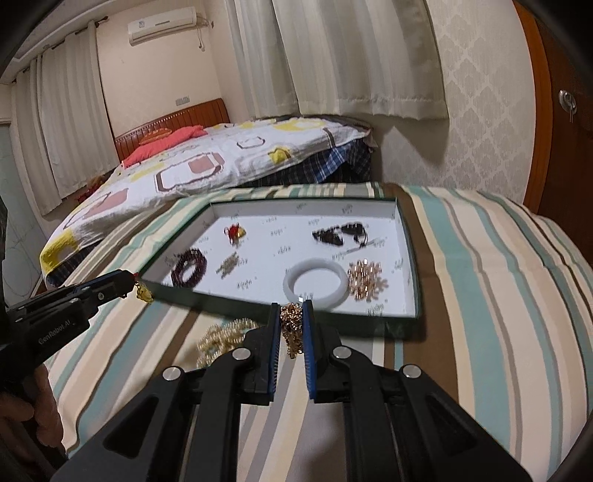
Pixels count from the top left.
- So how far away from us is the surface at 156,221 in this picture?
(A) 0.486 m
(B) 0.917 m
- (A)
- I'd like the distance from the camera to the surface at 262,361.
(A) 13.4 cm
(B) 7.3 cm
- (B)
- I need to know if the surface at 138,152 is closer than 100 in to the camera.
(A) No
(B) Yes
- (B)
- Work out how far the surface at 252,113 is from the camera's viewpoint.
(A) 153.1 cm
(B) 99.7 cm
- (A)
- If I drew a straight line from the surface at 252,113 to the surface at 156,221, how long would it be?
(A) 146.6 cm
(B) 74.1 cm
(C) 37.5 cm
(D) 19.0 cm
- (A)
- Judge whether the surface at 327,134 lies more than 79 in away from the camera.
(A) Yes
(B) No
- (B)
